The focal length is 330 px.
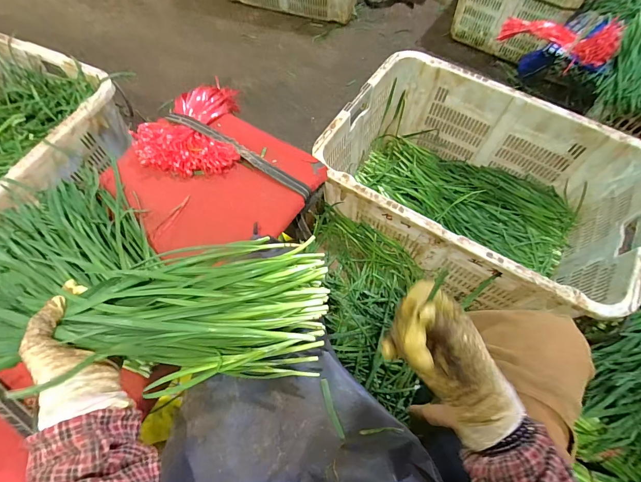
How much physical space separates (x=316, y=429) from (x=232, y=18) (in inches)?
68.52

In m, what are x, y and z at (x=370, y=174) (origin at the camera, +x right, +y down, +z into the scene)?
(0.151, -0.200, 0.991)

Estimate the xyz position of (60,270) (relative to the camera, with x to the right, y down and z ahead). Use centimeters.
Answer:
(-41.4, 4.7, 53.4)

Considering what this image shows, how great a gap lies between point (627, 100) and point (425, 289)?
1.155 m

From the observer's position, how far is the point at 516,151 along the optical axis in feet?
2.997

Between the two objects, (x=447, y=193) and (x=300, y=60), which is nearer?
(x=447, y=193)

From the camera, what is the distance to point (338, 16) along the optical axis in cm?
147.4

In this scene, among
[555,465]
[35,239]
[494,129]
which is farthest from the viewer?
[494,129]

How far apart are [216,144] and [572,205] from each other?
0.914 meters

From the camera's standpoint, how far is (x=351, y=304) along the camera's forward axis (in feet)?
2.198

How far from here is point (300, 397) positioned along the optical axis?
0.431 metres

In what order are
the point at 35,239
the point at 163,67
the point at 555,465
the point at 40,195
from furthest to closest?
the point at 163,67
the point at 40,195
the point at 35,239
the point at 555,465

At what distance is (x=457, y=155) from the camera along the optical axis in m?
1.007

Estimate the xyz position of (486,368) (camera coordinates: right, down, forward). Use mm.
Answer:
(146, 112, 285)

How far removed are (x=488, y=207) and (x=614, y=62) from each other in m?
0.627

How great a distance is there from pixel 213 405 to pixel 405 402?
1.249ft

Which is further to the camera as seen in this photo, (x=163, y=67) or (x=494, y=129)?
(x=163, y=67)

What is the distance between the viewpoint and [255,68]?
1421 mm

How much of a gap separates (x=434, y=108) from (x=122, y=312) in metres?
0.935

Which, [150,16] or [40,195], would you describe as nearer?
[40,195]

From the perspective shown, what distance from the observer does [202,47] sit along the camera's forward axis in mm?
1462

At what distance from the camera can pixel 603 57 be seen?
1.004m

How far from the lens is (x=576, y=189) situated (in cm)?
85.4
